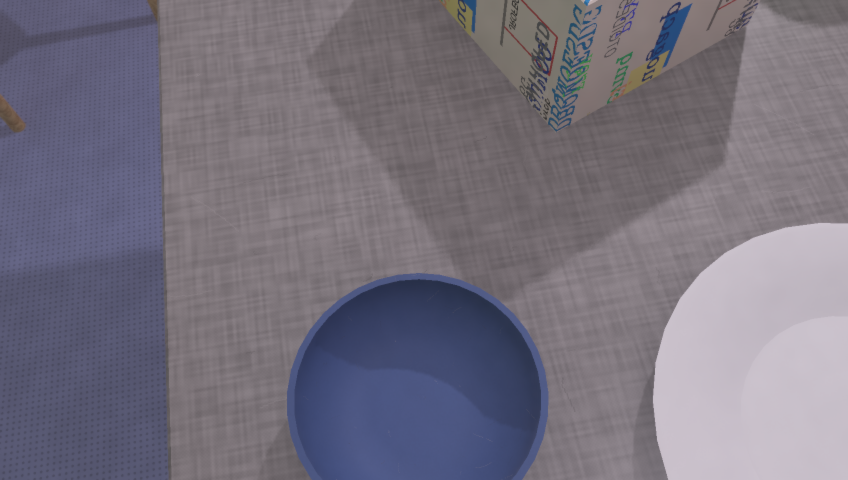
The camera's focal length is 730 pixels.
Does pixel (606, 147) lie farther from the camera than the bowl at (417, 386)? Answer yes or no.
Yes
Does pixel (479, 324) lie farther from the camera than pixel (96, 205)? Answer yes or no.
No
Does pixel (132, 398) lie farther from the camera than pixel (315, 288)? Answer yes or no.
Yes
I want to know how far pixel (734, 333) is from the camera. (in cm)
33.6
How far does the camera sit from pixel (315, 446) (cm)?
30.6
